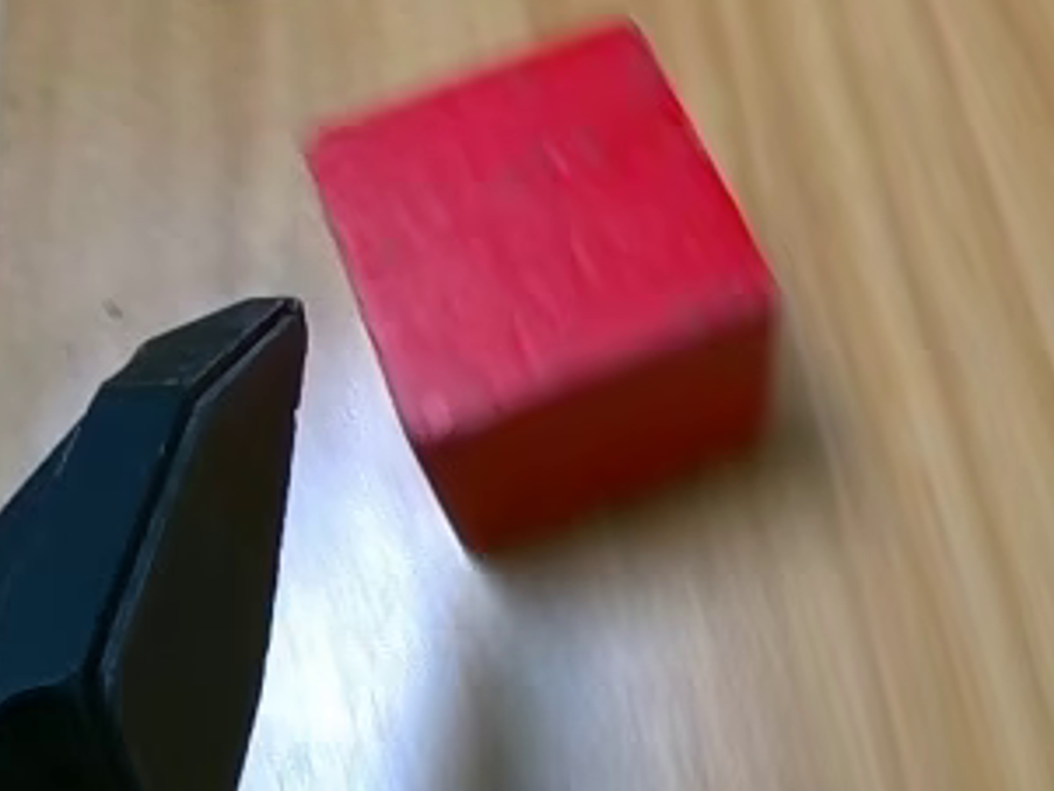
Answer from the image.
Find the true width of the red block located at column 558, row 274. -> approximately 3.9 cm
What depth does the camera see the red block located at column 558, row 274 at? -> approximately 14.2 cm
